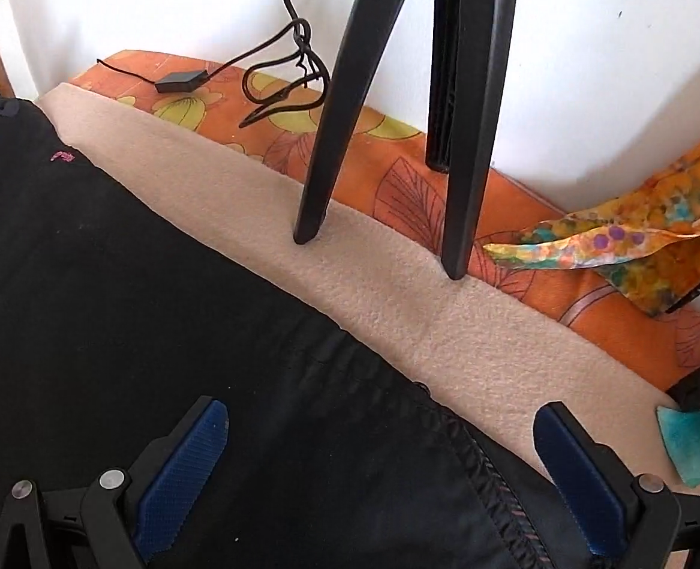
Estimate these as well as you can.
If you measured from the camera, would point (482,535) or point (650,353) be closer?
Point (482,535).

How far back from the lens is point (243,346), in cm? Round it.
14 cm.

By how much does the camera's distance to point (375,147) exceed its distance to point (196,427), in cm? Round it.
13 cm.

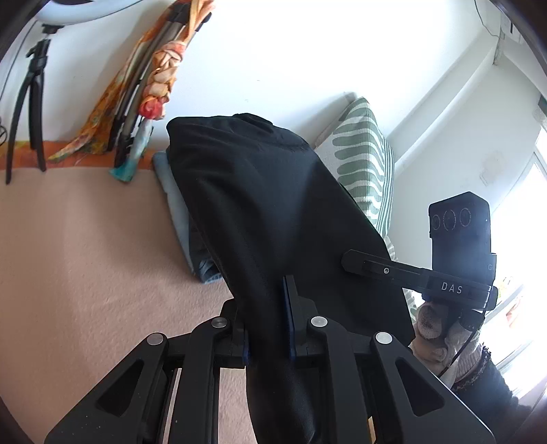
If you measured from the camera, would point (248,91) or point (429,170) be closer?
Point (248,91).

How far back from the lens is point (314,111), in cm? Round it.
57 cm.

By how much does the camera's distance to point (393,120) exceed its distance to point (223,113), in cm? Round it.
40 cm.

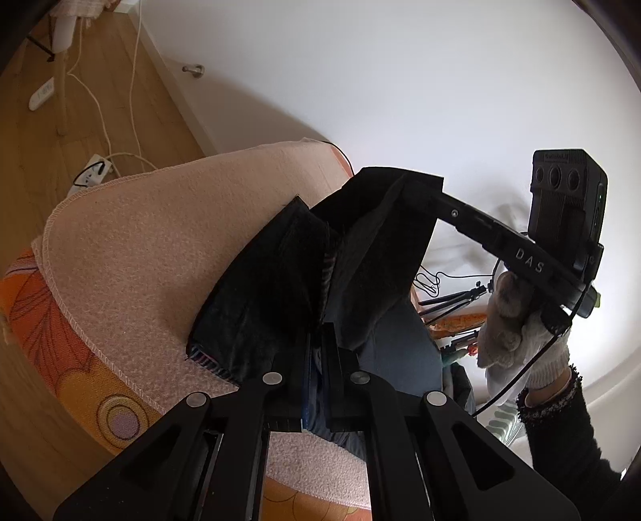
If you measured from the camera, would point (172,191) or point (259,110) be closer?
Point (172,191).

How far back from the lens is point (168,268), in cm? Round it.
11 cm.

